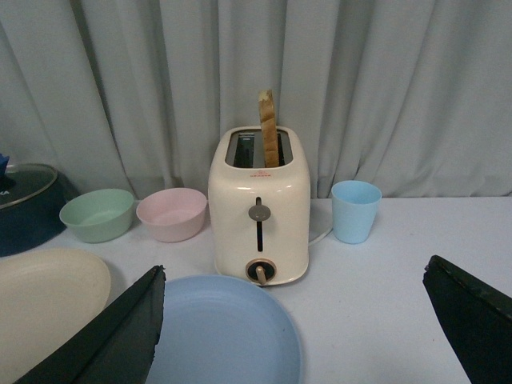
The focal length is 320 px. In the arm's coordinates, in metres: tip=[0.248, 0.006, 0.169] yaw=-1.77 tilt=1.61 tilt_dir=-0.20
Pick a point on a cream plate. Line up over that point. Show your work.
Cream plate: at (44, 307)
Spot straight below the gripper: below the image
Offset right in the image ~ -0.288 m
Offset up in the image ~ 0.214 m
Image right, in the arm's axes = (cos(yaw), sin(yaw)) = (cos(-1.77), sin(-1.77)) = (-0.198, -0.980)
Image up, in the arm's axes = (-sin(yaw), cos(yaw)) = (0.980, -0.198)
Move = offset right * image right + offset up * image up = -0.288 * (-0.198, -0.980) + 0.214 * (0.980, -0.198) = (0.267, 0.240) m
Goal = tip + move = (0.248, 0.006) + (0.267, 0.240) = (0.515, 0.246) m
Distance to move = sqrt(0.267**2 + 0.240**2) = 0.359 m
Already lined up (within 0.02 m)? 0.359 >= 0.02, so no
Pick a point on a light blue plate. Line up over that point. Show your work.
Light blue plate: at (225, 331)
Spot straight below the gripper: below the image
Offset right in the image ~ -0.052 m
Offset up in the image ~ 0.177 m
Image right, in the arm's axes = (cos(yaw), sin(yaw)) = (cos(-1.77), sin(-1.77)) = (-0.198, -0.980)
Image up, in the arm's axes = (-sin(yaw), cos(yaw)) = (0.980, -0.198)
Move = offset right * image right + offset up * image up = -0.052 * (-0.198, -0.980) + 0.177 * (0.980, -0.198) = (0.184, 0.016) m
Goal = tip + move = (0.248, 0.006) + (0.184, 0.016) = (0.432, 0.022) m
Distance to move = sqrt(0.184**2 + 0.016**2) = 0.185 m
Already lined up (within 0.02 m)? 0.185 >= 0.02, so no
